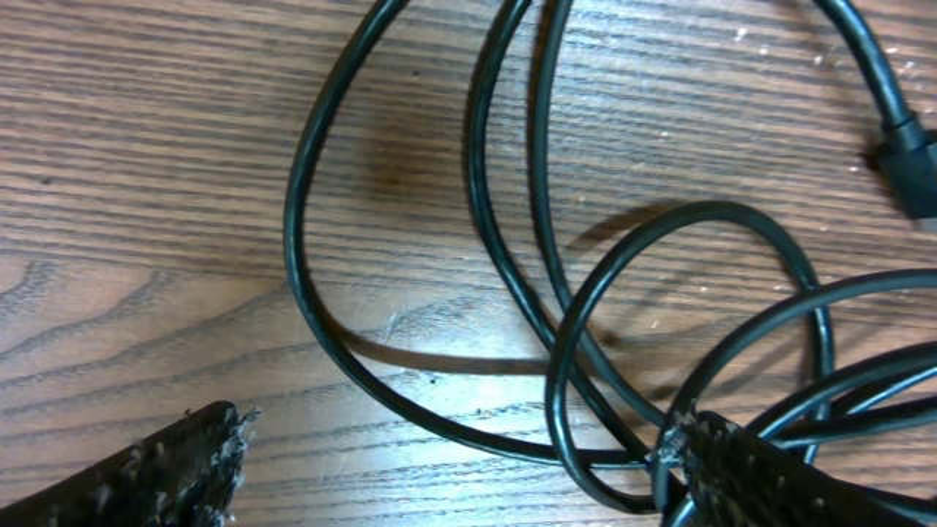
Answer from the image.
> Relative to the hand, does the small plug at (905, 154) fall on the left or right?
The small plug at (905, 154)? right.
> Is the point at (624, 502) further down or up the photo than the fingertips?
In the photo, the point at (624, 502) appears further down.
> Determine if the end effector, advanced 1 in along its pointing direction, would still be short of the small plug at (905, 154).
yes
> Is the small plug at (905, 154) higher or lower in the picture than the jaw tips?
The small plug at (905, 154) is higher in the picture.
